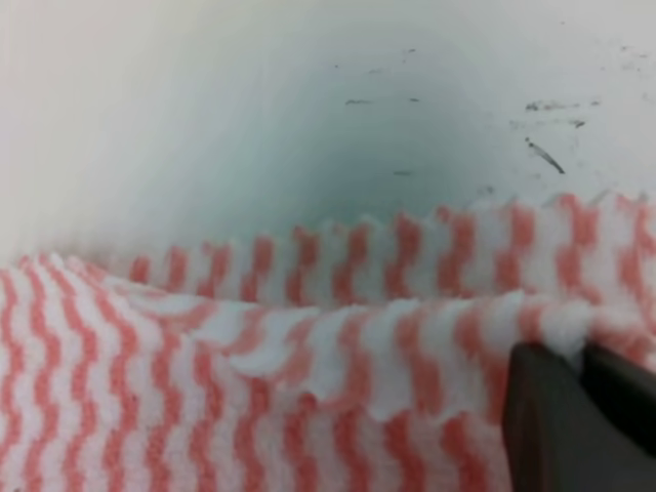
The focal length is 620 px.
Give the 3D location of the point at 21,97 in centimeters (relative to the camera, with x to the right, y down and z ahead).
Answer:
(-10.8, -6.1, 23.1)

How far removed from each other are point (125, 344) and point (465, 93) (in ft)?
0.393

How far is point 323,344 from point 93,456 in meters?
0.073

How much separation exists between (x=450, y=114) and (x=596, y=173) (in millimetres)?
42

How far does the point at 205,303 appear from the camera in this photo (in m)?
0.173

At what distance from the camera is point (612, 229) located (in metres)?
0.145

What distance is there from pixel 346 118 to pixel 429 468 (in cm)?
10.2

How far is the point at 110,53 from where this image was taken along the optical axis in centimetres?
22.3

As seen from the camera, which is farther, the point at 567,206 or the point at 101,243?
the point at 101,243

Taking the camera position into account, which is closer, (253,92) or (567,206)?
(567,206)

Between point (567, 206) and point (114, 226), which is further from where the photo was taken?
point (114, 226)

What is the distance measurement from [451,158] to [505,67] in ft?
0.099

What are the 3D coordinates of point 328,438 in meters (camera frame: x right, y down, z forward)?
(0.003, 0.043, 0.154)

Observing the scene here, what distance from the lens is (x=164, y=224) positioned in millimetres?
198

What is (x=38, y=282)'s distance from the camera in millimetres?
190

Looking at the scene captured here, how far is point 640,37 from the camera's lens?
0.545 ft

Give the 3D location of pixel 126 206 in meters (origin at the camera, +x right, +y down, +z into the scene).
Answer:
(-0.062, -0.019, 0.204)

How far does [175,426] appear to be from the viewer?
169mm

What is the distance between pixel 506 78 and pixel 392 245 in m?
0.059

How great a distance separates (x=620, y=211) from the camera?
0.146 m

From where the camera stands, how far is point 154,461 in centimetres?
16.8
